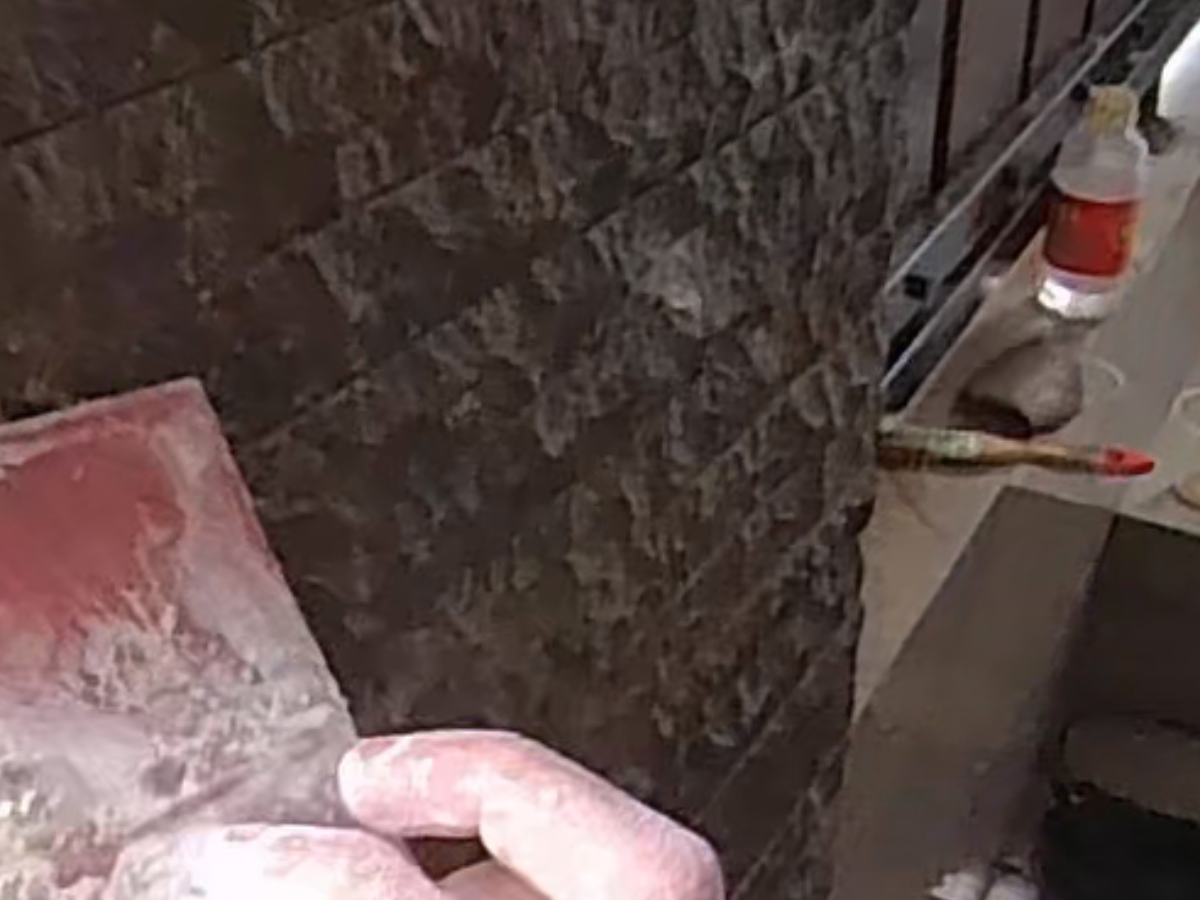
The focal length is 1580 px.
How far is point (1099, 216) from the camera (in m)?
1.095
